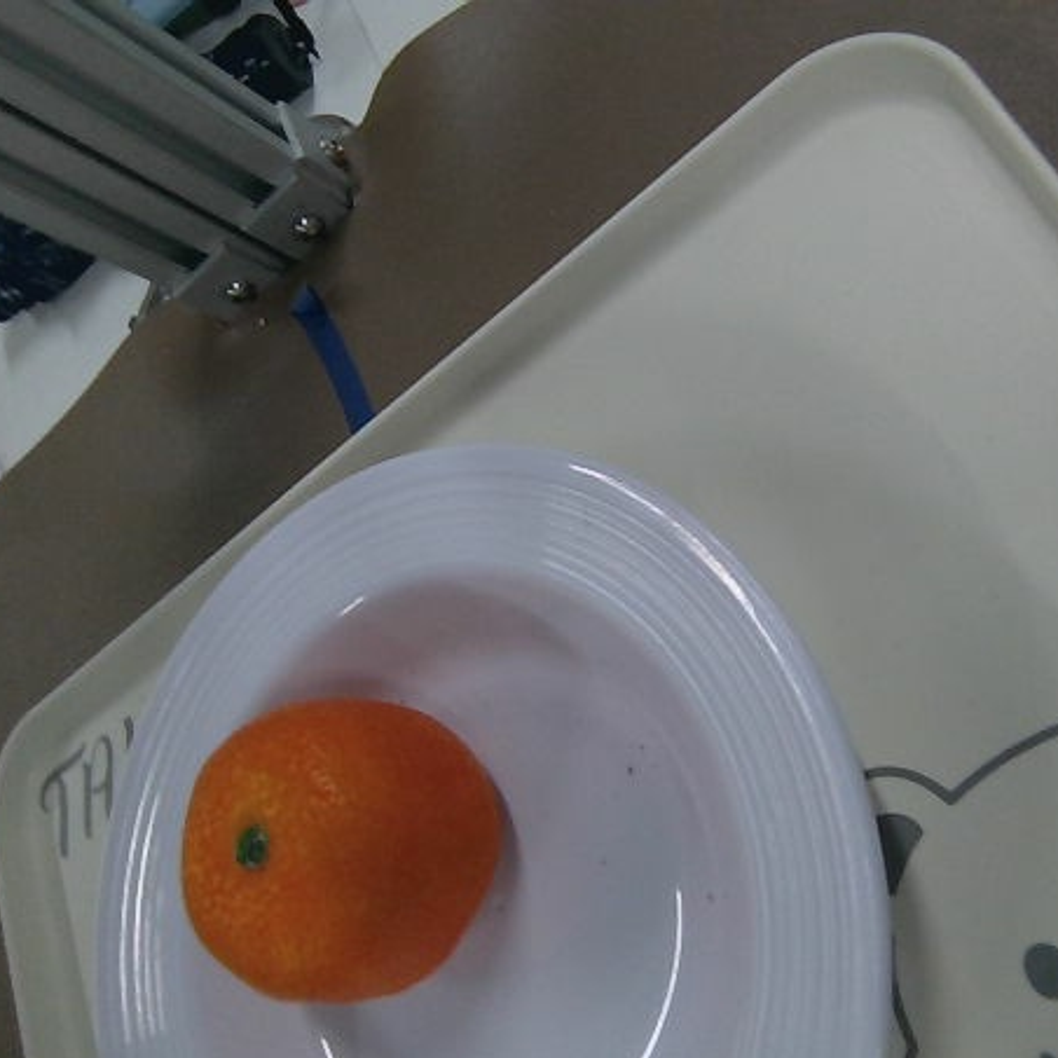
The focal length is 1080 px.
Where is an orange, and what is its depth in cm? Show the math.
Position in the image: (345, 825)
Opposite edges: (183, 841), (496, 858)
Apparent span = sqrt((496 - 183)^2 + (858 - 841)^2) = 313 px
Actual span ≈ 7.1 cm
Depth = focal length * actual span / apparent span = 1080 * 7.1 / 313 = 24.5 cm
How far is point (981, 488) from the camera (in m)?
0.237
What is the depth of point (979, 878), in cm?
22.2
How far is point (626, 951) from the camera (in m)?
0.256
